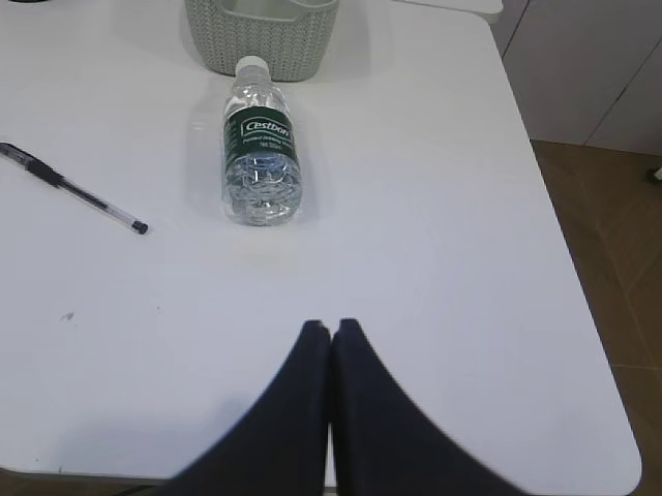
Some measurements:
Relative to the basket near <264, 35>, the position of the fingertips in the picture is lower.
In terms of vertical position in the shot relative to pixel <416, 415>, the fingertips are further up.
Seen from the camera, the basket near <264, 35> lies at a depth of 19.0 inches.
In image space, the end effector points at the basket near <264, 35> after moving up.
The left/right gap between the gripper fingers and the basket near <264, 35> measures 2.1 inches to the left.
